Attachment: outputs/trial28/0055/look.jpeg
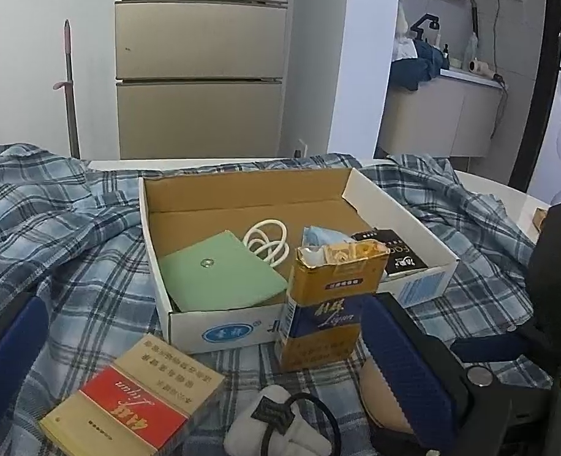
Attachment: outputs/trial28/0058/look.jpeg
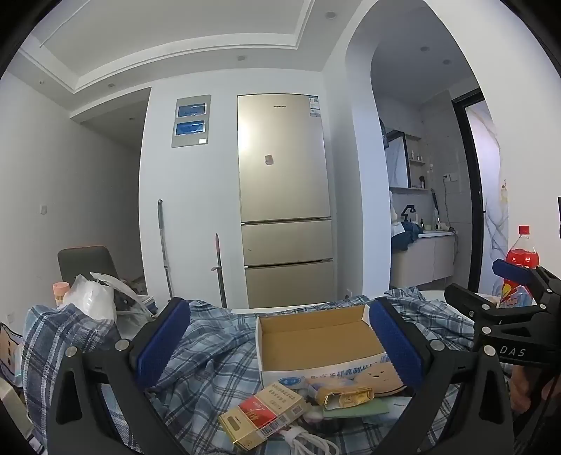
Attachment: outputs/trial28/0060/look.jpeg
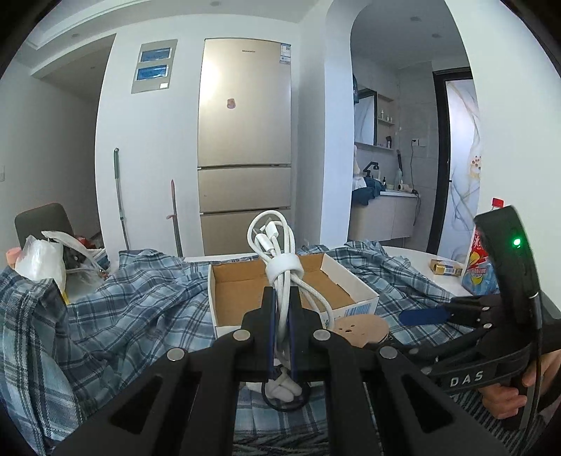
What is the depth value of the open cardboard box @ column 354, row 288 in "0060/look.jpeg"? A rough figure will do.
354 mm
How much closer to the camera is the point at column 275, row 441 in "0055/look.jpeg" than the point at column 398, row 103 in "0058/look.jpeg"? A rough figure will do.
1627 mm
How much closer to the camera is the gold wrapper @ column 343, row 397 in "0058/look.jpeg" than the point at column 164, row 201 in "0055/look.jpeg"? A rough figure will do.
179 mm
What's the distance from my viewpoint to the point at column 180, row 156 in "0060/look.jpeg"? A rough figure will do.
1408 mm
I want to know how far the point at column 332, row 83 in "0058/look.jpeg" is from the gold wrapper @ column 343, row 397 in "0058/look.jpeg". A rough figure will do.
2062 mm
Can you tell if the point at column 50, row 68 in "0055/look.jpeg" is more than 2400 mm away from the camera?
no
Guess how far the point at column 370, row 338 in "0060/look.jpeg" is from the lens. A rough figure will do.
212 mm
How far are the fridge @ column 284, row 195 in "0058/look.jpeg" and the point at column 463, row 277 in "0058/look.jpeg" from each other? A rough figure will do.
1868 mm
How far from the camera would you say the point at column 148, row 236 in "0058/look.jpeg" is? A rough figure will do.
1583 mm
